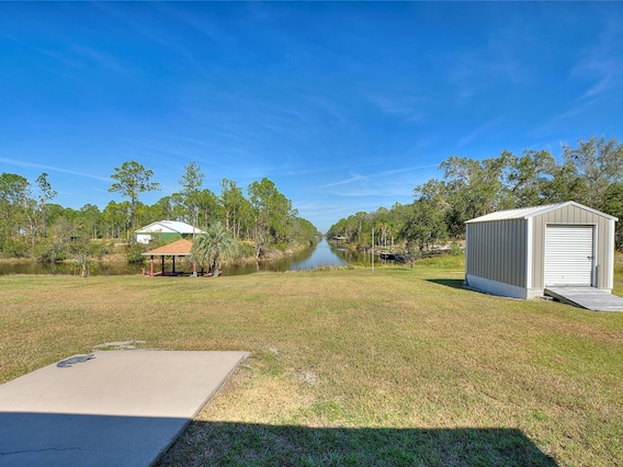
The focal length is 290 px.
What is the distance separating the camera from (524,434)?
221 cm

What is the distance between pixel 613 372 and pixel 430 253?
107ft

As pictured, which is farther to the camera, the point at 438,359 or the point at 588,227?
the point at 588,227

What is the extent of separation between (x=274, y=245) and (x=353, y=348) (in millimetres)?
46779

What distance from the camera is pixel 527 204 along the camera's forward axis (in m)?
30.7

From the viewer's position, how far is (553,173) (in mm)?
29558

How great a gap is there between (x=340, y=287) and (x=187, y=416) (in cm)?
805

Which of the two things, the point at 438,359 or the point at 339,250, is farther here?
the point at 339,250

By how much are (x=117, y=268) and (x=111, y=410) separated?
30404 millimetres

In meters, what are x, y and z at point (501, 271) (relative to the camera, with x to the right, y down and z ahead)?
(5.63, 1.12, 8.49)

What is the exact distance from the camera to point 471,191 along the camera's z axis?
3233cm

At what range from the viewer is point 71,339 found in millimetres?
4570

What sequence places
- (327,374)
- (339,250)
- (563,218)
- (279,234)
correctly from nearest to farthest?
(327,374), (563,218), (279,234), (339,250)

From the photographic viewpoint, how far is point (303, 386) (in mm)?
2998

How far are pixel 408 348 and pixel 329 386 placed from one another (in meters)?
1.61

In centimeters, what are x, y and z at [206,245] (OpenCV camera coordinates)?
(-672, 76, 1905)

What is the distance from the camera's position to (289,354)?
12.7ft

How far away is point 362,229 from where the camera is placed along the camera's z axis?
74.3 metres

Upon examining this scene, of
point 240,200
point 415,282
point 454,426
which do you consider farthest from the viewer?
point 240,200

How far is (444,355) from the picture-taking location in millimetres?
3786

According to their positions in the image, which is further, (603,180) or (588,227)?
(603,180)

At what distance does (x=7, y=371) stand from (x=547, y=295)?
1043 cm

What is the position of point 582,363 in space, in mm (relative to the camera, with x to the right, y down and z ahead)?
(3352, 1606, 3517)
